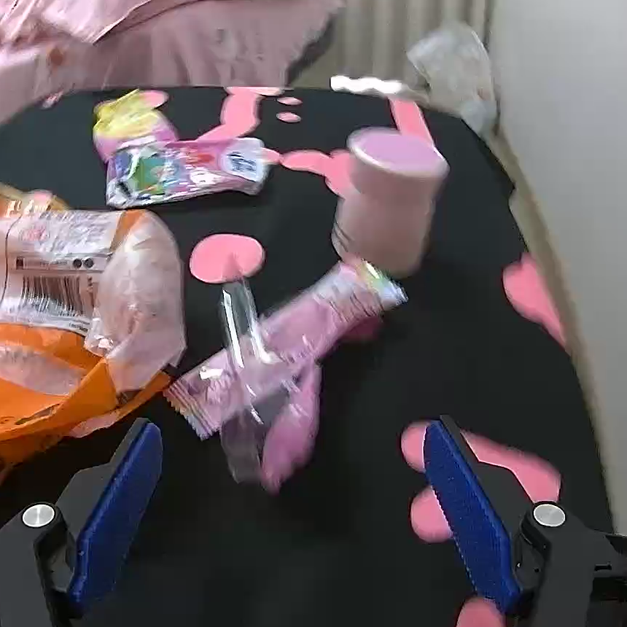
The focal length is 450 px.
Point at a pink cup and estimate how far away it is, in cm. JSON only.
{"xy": [390, 200], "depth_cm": 22.1}
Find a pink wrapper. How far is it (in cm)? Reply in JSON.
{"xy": [291, 343], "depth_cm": 19.0}
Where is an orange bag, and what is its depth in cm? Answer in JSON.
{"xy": [0, 346], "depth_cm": 15.1}
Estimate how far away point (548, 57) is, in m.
1.00
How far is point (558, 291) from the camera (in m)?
0.95
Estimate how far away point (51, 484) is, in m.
0.15
